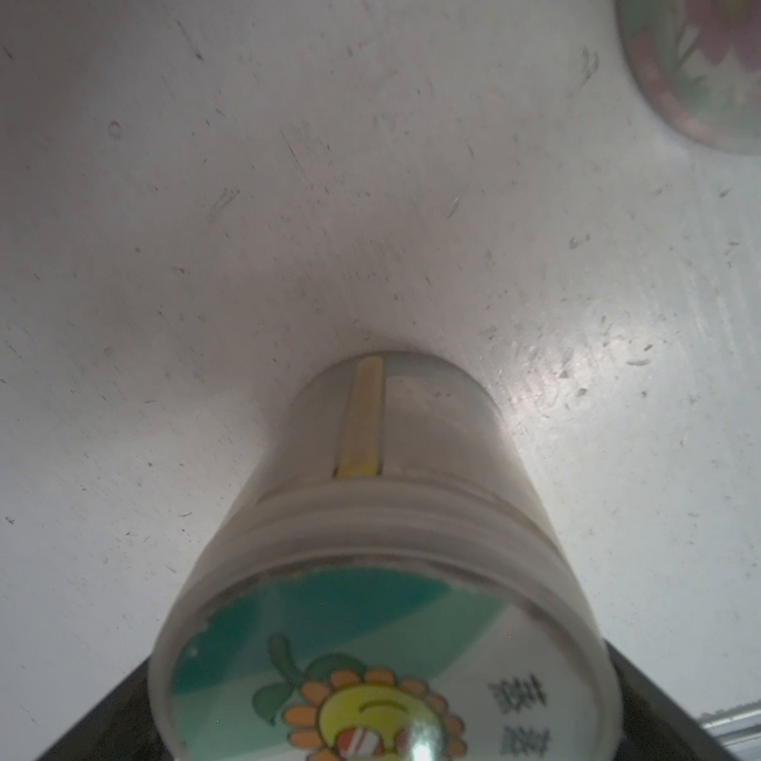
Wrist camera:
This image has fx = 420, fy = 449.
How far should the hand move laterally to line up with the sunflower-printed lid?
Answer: 0.002m to the left
